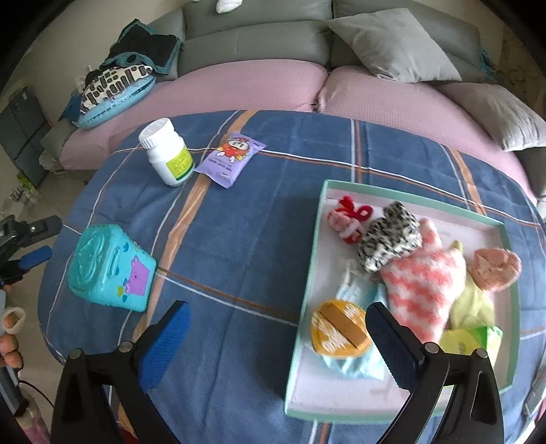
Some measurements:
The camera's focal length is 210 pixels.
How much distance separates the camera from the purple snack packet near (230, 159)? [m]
In this image, the depth of the purple snack packet near (230, 159) is roughly 0.270 metres.
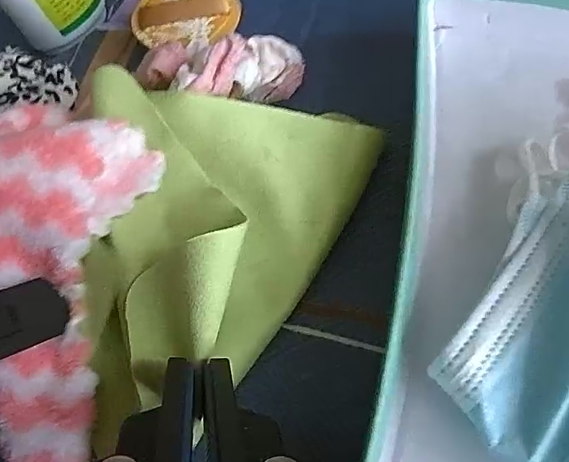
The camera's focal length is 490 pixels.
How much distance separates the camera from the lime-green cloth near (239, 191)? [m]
In this image, the depth of the lime-green cloth near (239, 191) is roughly 0.151 metres.
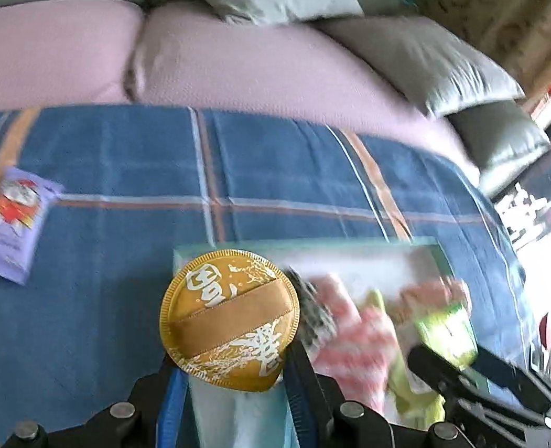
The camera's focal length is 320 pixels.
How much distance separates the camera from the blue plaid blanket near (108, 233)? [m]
In this image, the depth of the blue plaid blanket near (108, 233) is roughly 0.237 metres.
